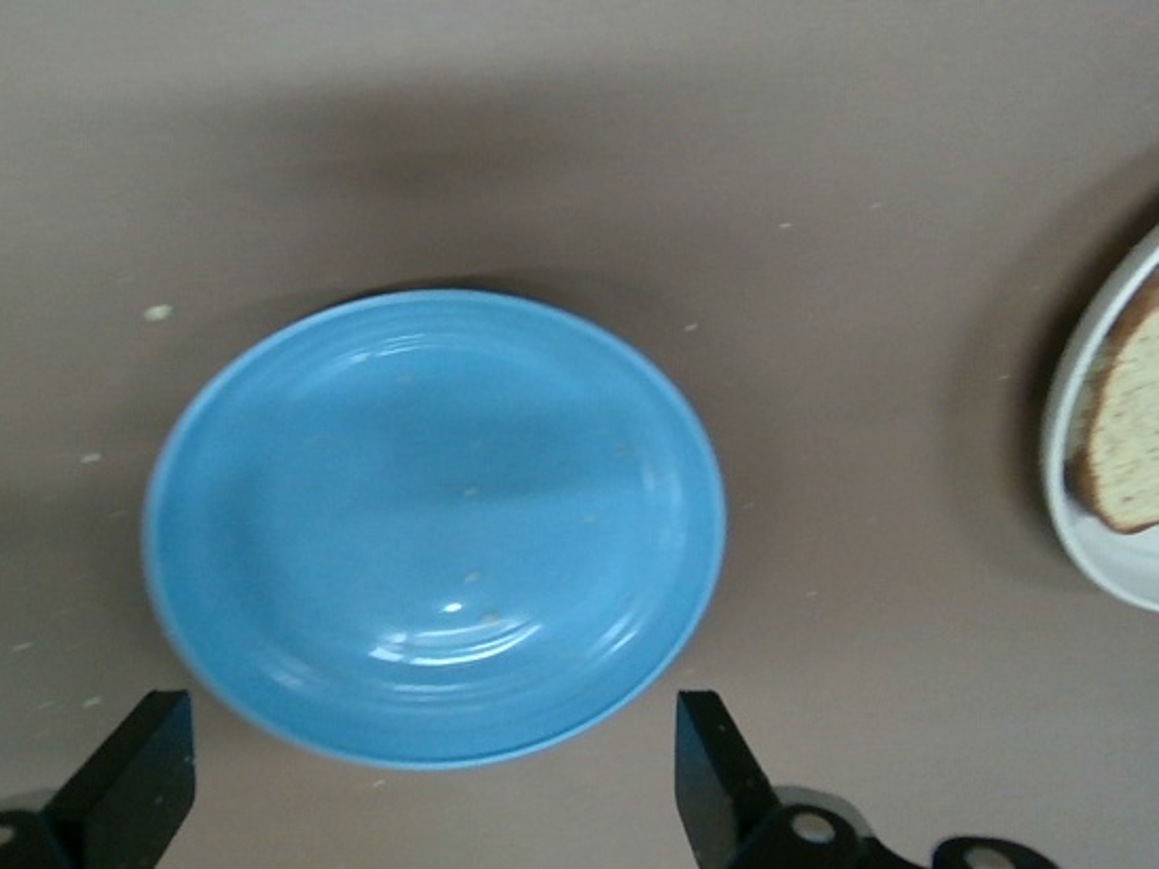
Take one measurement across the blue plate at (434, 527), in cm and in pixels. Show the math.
Actual size ≈ 19.9 cm
Edge pixels: (144, 529), (724, 529)
Apparent size = 724 - 144 = 580 px
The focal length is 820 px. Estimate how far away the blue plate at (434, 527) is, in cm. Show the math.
Distance = focal length * actual size / apparent size = 820 * 19.9 / 580 = 28.1 cm
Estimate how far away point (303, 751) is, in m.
0.354
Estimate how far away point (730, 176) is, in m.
0.266
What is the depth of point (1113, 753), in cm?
39.9
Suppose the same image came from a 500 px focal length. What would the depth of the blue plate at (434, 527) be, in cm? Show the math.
Distance = focal length * actual size / apparent size = 500 * 19.9 / 580 = 17.2 cm
